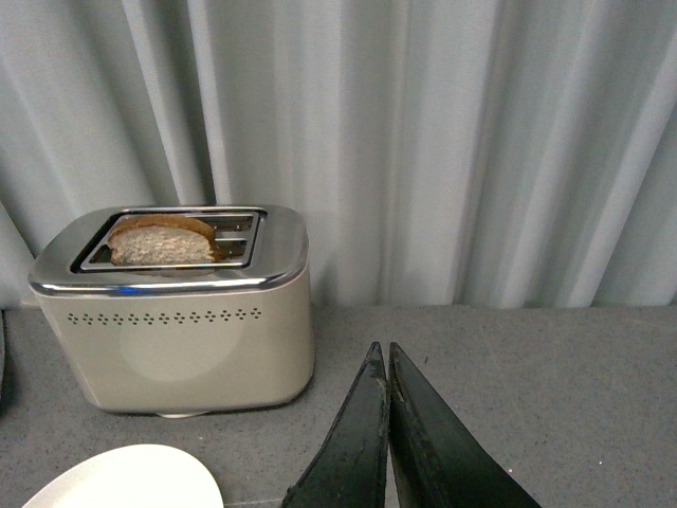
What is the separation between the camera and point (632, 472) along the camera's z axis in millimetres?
396

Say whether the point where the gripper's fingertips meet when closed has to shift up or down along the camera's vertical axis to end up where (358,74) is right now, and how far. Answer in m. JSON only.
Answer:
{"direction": "up", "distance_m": 0.227}

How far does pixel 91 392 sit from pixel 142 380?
0.199ft

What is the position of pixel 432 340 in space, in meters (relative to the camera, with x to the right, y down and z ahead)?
(0.123, 0.107, 0.557)

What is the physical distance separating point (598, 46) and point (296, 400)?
0.502 meters

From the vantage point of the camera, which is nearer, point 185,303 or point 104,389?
point 185,303

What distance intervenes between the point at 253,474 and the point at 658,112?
573 mm

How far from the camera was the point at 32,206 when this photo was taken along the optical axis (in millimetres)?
560

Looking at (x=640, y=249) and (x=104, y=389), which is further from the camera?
(x=640, y=249)

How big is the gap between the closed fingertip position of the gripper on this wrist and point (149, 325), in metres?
0.328

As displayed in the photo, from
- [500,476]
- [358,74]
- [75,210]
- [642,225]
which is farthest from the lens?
[642,225]

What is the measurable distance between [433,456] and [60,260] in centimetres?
42.0

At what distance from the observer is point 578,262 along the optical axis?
1.948 ft

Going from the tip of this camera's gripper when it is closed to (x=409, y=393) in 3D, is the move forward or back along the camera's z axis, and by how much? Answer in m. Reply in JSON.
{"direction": "back", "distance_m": 0.021}

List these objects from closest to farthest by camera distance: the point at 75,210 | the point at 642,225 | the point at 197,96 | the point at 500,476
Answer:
the point at 500,476, the point at 197,96, the point at 75,210, the point at 642,225

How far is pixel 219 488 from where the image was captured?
388 millimetres

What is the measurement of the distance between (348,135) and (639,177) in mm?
357

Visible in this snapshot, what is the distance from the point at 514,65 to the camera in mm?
475

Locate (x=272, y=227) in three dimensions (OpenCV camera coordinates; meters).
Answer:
(-0.070, -0.034, 0.441)

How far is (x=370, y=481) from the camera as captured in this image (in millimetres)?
61

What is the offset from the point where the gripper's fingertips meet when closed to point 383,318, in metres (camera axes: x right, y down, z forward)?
(0.055, 0.061, 0.497)

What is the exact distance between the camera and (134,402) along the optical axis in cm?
43.3

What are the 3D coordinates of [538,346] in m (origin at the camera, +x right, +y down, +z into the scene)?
(0.259, 0.114, 0.544)

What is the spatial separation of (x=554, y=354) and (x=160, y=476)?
471mm

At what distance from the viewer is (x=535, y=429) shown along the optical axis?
0.438 metres

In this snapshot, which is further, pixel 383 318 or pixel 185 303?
pixel 383 318

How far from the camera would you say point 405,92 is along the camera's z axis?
499 mm
